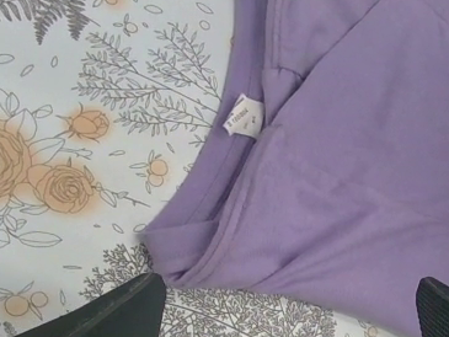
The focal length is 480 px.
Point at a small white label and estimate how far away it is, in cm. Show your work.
Position in the image: (246, 117)
Endpoints: (239, 134), (254, 100)
Span in the image = sqrt((254 - 239)**2 + (134 - 100)**2) = 37 px
Real span ~ 2.4 cm
Distance = focal length * real span / span in the image = 480 * 2.4 / 37 = 31.1 cm
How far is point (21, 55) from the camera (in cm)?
26.3
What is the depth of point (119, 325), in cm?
11.5
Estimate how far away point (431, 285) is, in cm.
13.7
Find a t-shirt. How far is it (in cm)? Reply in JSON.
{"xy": [396, 169], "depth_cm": 34.2}
